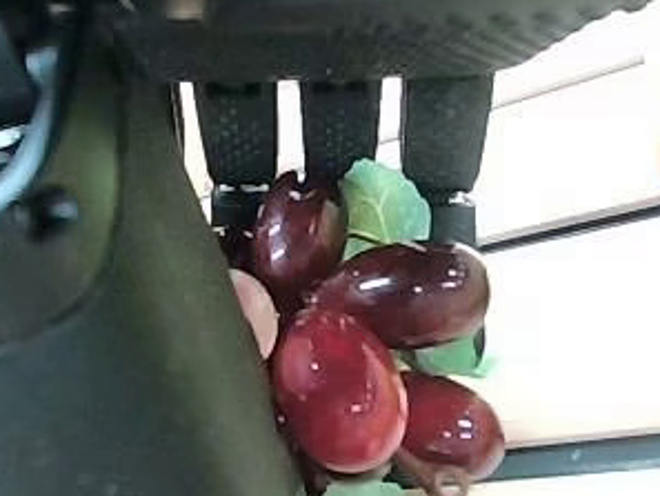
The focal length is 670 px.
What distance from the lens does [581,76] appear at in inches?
8.97

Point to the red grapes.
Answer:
(345, 339)

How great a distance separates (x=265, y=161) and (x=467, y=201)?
44 millimetres

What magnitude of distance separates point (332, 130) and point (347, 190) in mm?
12

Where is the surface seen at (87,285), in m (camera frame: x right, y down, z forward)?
(-0.019, 0.003, 0.051)

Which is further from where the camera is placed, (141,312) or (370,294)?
(370,294)

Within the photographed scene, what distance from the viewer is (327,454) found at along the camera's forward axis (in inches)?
4.11

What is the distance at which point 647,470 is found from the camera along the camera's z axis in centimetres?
14.1

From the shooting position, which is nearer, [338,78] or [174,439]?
[174,439]

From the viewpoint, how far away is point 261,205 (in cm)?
13.9

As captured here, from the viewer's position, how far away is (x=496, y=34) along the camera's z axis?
0.063 meters

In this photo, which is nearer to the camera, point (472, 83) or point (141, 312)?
point (141, 312)

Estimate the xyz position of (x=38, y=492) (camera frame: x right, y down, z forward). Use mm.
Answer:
(-27, 22, 58)

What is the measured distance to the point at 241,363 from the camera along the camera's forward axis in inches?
2.90

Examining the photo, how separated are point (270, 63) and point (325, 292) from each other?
58 mm

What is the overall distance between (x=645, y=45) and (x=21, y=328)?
22.2 cm

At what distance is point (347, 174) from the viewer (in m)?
0.140

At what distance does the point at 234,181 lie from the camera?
14.5cm
